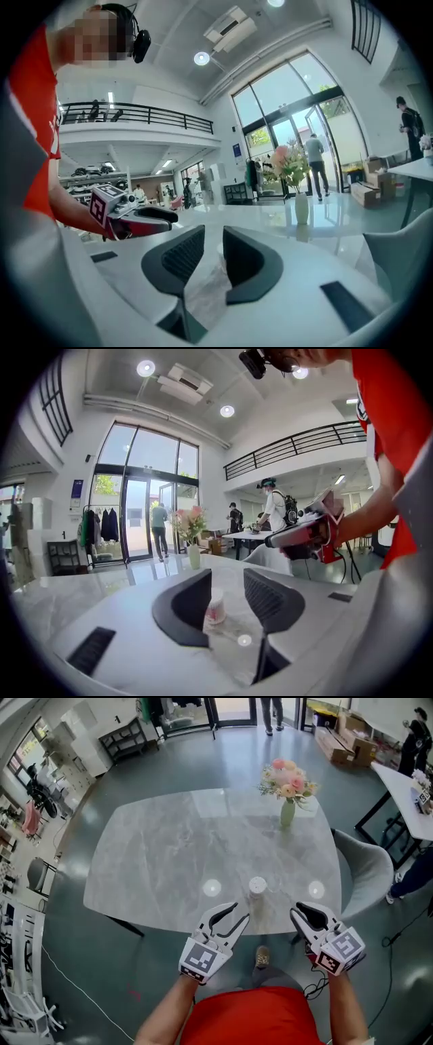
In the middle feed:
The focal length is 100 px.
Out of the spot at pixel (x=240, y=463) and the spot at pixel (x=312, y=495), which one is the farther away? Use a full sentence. Of the spot at pixel (x=240, y=463) and the spot at pixel (x=312, y=495), the one farther from the camera is the spot at pixel (x=312, y=495).
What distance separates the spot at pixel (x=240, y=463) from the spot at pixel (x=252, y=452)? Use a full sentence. Going straight from the spot at pixel (x=240, y=463) to the spot at pixel (x=252, y=452) covers 0.63 m.
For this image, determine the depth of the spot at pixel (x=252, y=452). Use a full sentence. The range from the camera to the spot at pixel (x=252, y=452) is 3.20 m.
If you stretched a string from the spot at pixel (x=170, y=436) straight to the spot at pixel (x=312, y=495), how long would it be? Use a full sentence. In the real scene, the spot at pixel (x=170, y=436) and the spot at pixel (x=312, y=495) are separated by 7.65 m, point to point.
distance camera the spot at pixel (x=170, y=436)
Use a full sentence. The image puts the spot at pixel (x=170, y=436) at a depth of 2.84 m.
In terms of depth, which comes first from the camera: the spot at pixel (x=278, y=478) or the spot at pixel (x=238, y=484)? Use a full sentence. Of the spot at pixel (x=238, y=484) and the spot at pixel (x=278, y=478), the one nearer the lens is the spot at pixel (x=278, y=478).
